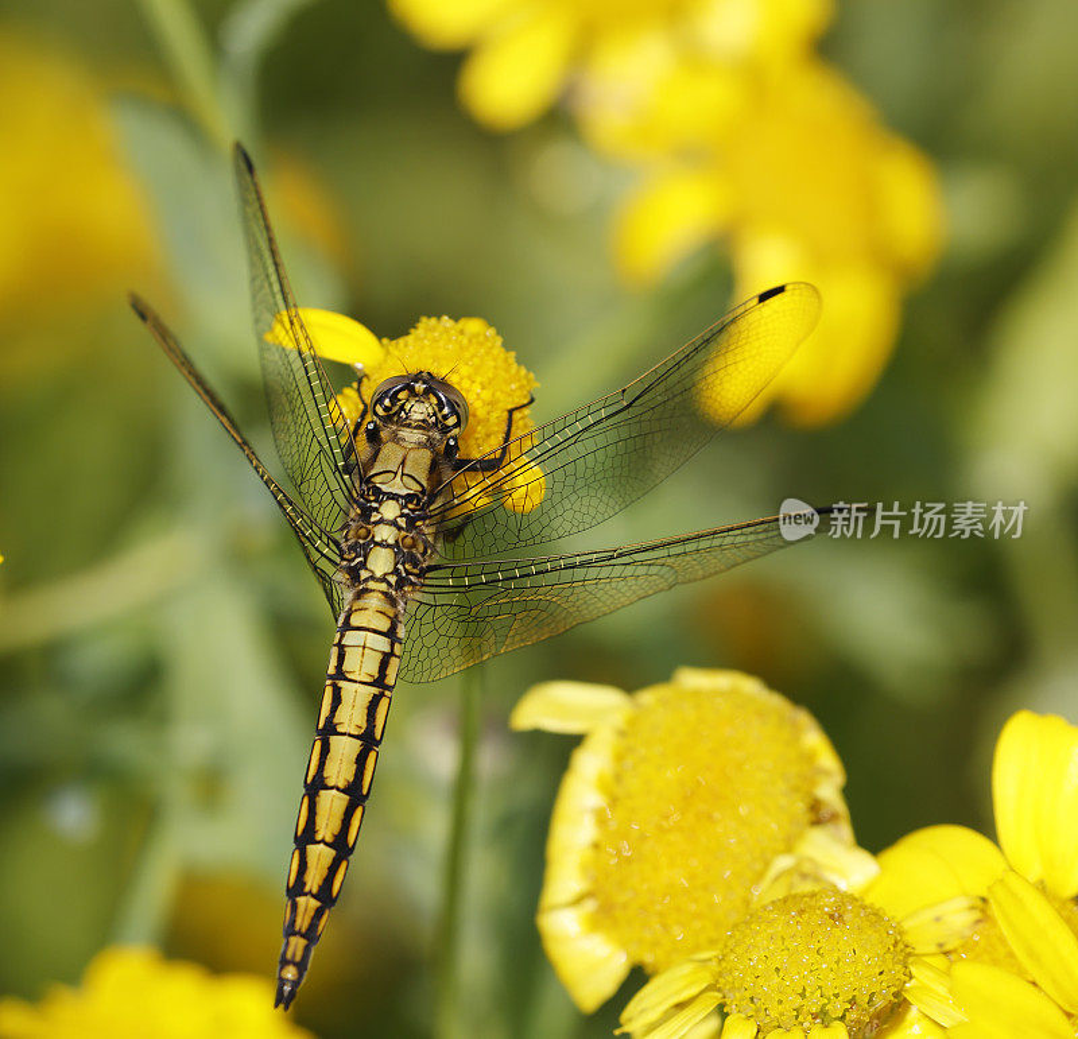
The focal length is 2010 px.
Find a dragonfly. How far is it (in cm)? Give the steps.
Position in the image: (461, 522)
Edge pixels: (279, 960), (805, 286)
Size in the image = √((805 - 279)² + (960 - 286)²) = 855 px
Actual size ≈ 6.2 cm
Depth = focal length · actual size / size in the image = 2010 · 6.2 / 855 = 14.6 cm
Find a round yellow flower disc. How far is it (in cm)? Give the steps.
Position in the image: (697, 817)
Edge pixels: (632, 960), (751, 693)
Size in the image = √((751 - 632)² + (960 - 693)²) = 292 px
Actual size ≈ 2.0 cm
Depth = focal length · actual size / size in the image = 2010 · 2.0 / 292 = 13.8 cm
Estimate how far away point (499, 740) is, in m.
0.175
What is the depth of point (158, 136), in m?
0.175
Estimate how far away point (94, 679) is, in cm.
17.7
